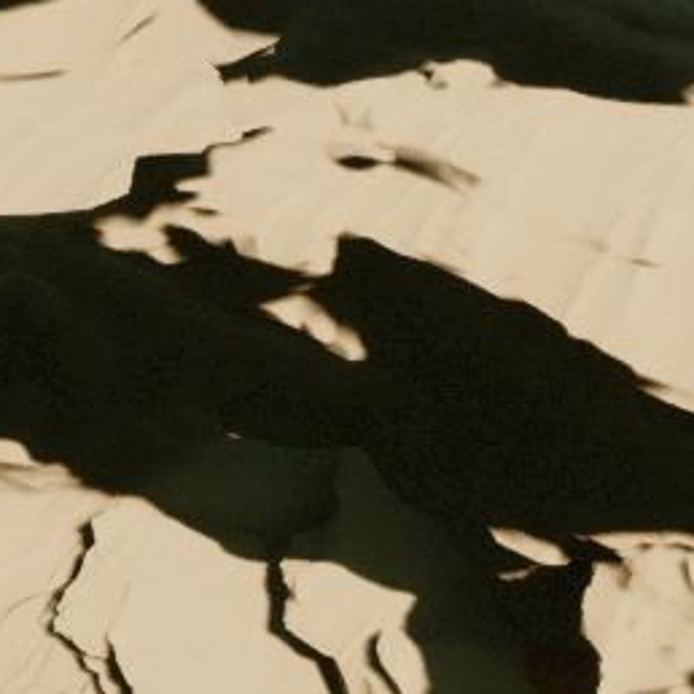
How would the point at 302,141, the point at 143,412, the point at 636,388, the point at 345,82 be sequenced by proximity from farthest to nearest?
the point at 143,412 → the point at 345,82 → the point at 302,141 → the point at 636,388

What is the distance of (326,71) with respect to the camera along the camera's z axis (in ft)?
43.2

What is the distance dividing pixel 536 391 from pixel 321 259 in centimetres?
373

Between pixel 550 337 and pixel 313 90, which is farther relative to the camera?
pixel 313 90

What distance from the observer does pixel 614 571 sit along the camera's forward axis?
1386cm

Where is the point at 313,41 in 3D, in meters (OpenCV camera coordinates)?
(-0.57, -4.62, 13.28)

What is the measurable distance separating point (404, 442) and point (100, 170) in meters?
7.46

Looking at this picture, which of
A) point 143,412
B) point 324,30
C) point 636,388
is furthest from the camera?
point 143,412

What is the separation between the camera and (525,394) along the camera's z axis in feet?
41.4

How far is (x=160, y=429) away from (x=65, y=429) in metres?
2.27

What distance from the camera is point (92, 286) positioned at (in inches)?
583

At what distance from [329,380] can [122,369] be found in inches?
201

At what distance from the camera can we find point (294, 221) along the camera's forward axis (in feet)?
36.4

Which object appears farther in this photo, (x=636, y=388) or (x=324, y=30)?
(x=324, y=30)

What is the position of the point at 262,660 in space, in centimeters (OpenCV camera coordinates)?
(-175, 628, 1688)

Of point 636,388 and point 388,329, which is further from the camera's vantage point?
point 388,329

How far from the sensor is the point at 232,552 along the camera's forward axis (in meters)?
19.1

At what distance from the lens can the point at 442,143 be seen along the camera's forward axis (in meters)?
11.3

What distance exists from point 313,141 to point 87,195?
4.03m

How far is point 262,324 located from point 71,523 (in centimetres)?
965

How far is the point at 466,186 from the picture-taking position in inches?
438

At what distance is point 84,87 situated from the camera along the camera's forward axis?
10182mm

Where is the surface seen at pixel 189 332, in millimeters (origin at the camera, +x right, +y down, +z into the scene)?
(-2880, -252, 15293)
